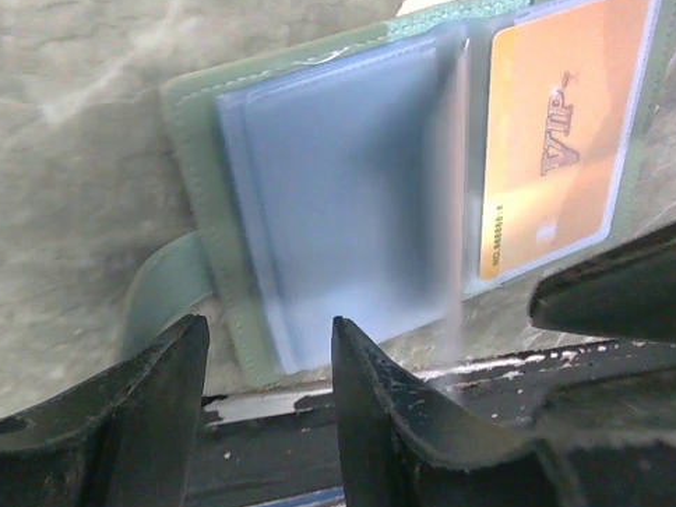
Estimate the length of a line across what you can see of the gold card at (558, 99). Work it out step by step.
Real size ≈ 9.1 cm
Edges: (530, 265), (574, 7)
Size in the image = √((574 − 530)² + (265 − 7)²) = 262 px
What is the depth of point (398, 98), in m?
0.149
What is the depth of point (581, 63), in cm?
16.7
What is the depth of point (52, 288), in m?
0.143
